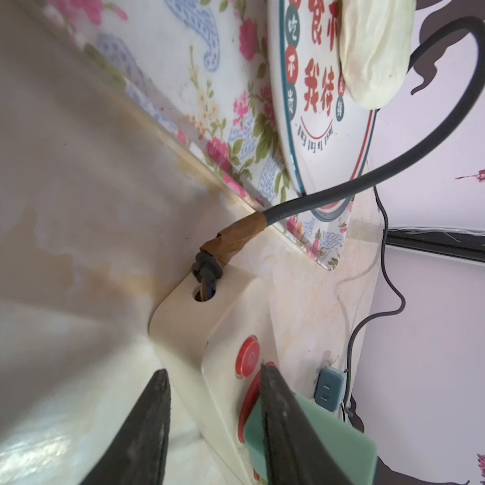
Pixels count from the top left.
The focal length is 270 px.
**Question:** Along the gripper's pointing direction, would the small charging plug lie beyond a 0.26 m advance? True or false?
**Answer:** false

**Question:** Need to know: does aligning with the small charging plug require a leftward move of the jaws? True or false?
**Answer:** false

